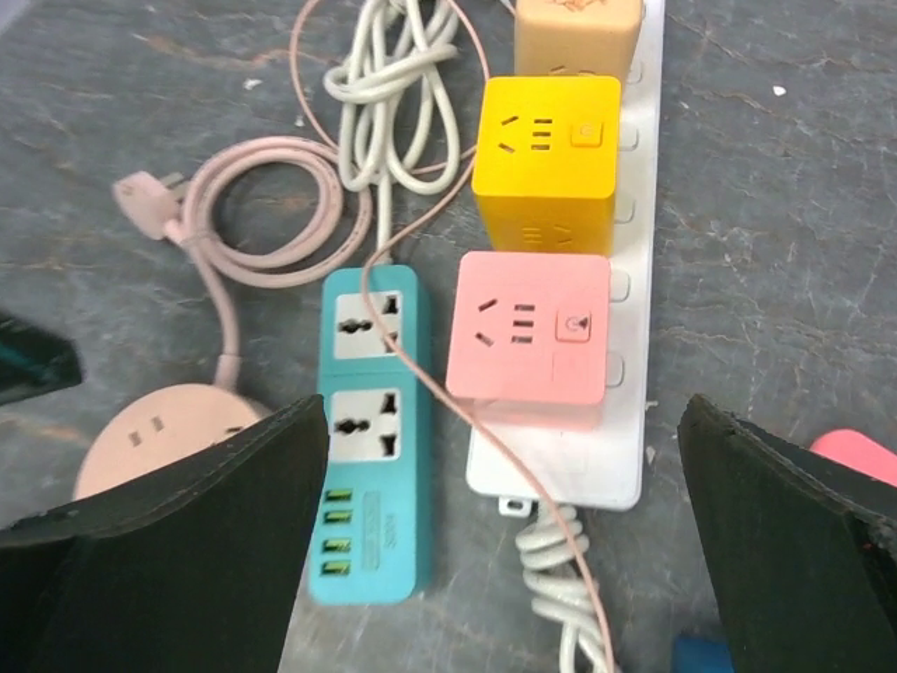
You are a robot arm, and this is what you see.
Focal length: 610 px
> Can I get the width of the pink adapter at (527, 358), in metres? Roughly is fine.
About 0.06 metres.
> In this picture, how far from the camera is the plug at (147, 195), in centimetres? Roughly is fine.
About 33 centimetres.
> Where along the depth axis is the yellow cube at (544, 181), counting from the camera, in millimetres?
About 245 millimetres.
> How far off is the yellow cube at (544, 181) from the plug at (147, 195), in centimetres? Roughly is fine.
About 23 centimetres.
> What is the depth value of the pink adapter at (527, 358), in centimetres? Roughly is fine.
About 22 centimetres.
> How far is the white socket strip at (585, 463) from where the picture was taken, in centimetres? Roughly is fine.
About 27 centimetres.
